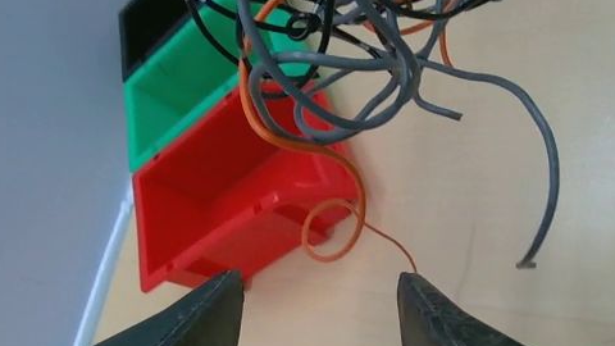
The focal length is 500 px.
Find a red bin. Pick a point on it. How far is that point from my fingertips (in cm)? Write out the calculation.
Where the fingertips would meet: pixel (318, 281), depth ≈ 14.9 cm
Red bin: pixel (224, 199), depth ≈ 48.2 cm
Ahead = object depth - fingertip depth = 48.2 - 14.9 = 33.3 cm
Right of the fingertips ≈ -10.3 cm
Down from the fingertips ≈ -4.2 cm
Total distance = sqrt(ahead^2 + right^2 + down^2) = sqrt(33.3^2 + (-10.3)^2 + (-4.2)^2) = 35.1 cm
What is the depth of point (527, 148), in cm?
32.9
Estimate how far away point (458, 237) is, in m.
0.34
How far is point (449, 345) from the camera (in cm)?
9.0
